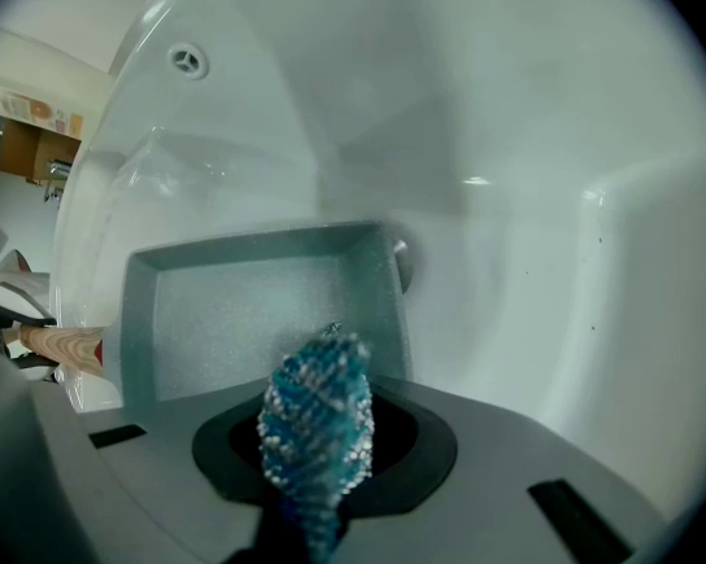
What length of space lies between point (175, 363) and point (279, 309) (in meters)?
0.10

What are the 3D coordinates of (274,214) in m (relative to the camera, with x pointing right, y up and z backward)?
(-0.064, 0.056, -0.148)

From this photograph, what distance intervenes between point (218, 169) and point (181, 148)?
0.144ft

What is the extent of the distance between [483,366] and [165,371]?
25.5 cm

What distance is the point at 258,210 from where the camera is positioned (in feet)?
0.49

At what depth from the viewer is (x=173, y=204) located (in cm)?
12.9

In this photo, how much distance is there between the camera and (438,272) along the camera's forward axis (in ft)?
0.44

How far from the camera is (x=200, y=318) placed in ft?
0.40

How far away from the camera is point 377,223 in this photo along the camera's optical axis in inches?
4.93

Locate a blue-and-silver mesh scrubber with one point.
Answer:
(316,418)

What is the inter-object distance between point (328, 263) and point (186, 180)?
6.22 inches

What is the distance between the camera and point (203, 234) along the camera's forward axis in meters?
0.14

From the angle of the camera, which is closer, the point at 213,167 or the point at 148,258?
the point at 148,258

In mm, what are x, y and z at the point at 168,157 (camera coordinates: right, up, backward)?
(-166, 115, -113)

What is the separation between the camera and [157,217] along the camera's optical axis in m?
0.12

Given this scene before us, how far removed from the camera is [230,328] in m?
0.12
